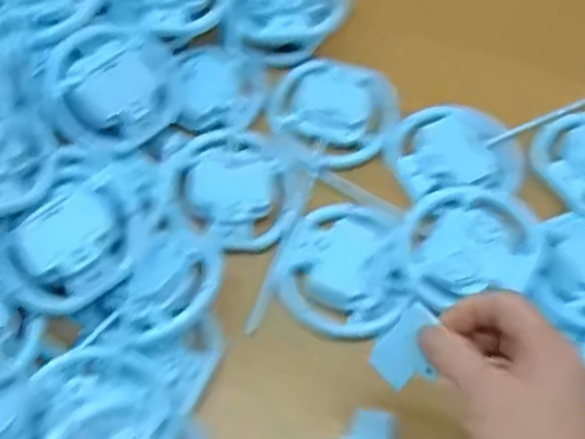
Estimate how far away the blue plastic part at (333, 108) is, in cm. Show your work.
Edges: (265, 114), (400, 114)
True size: about 11.3 cm
Size in pixels = 400 - 265 = 135 px
Focal length: about 760 px
Depth = focal length * true size / size in pixels = 760 * 11.3 / 135 = 63.6 cm
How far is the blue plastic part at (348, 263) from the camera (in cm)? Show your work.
Edges: (271, 281), (405, 282)
True size: about 10.0 cm
Size in pixels = sqrt((405 - 271)^2 + (282 - 281)^2) = 134 px
Depth = focal length * true size / size in pixels = 760 * 10.0 / 134 = 56.7 cm
